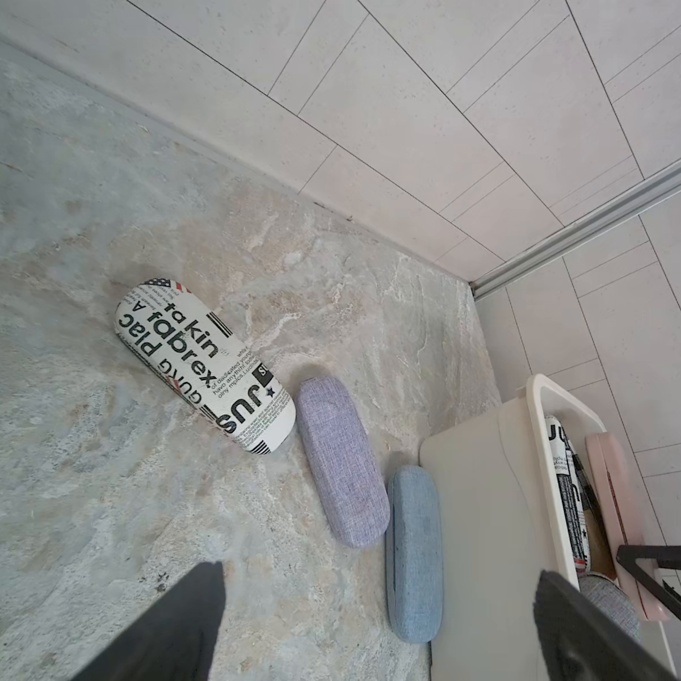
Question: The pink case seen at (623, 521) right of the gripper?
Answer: Yes

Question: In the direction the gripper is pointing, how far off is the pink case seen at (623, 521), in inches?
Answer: 9.2 inches

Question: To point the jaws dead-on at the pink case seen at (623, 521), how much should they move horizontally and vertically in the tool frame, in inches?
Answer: Right 10.4 inches / down 9.8 inches

